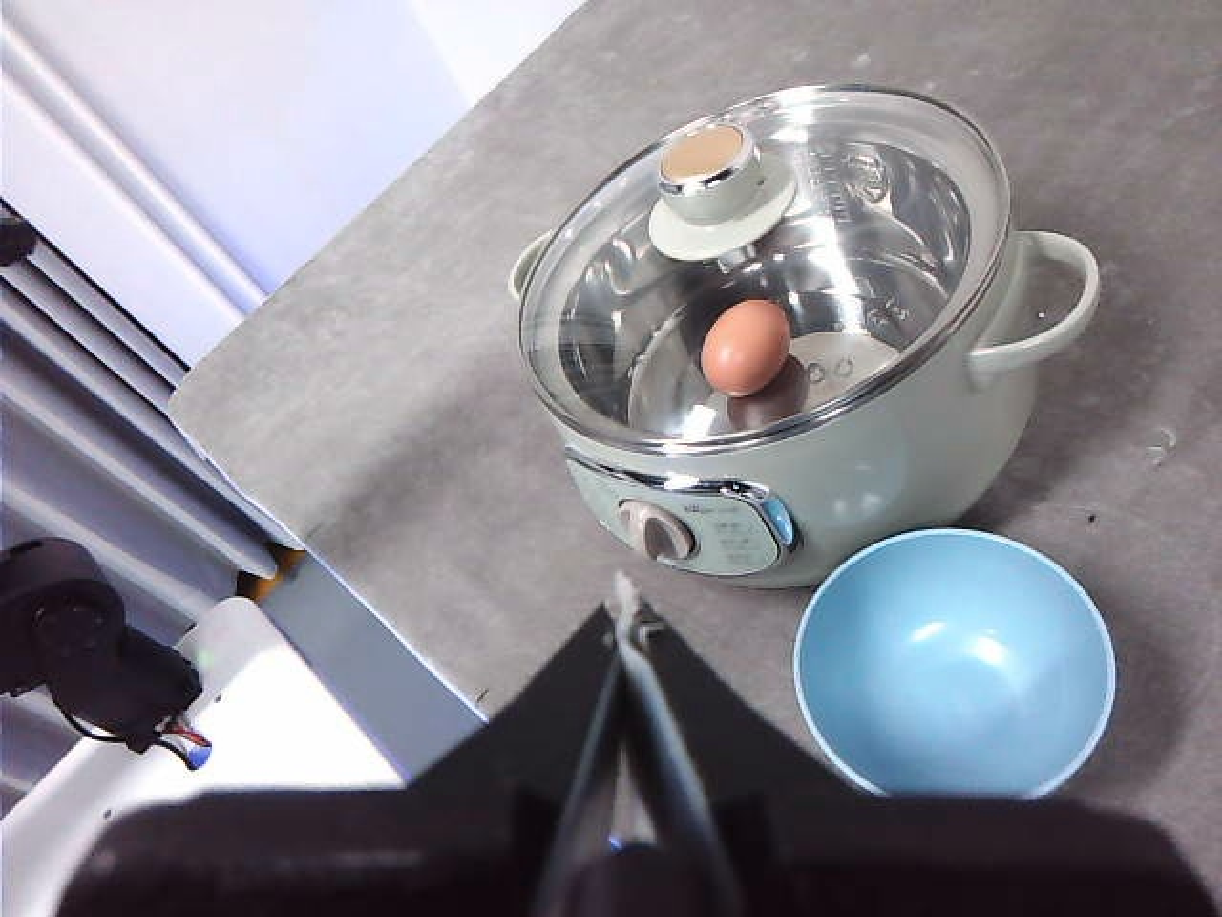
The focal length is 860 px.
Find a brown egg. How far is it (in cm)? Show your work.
Location: (745, 352)
Endpoints: (723, 392), (769, 301)
Size in pixels = sqrt((769 - 723)^2 + (392 - 301)^2) = 102 px
True size: about 5.5 cm
Distance = focal length * true size / size in pixels = 860 * 5.5 / 102 = 46.4 cm
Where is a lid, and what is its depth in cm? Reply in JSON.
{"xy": [850, 205], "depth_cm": 45.4}
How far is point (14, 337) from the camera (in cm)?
135.3
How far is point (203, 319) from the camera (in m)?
1.519
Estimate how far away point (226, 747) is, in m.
0.552
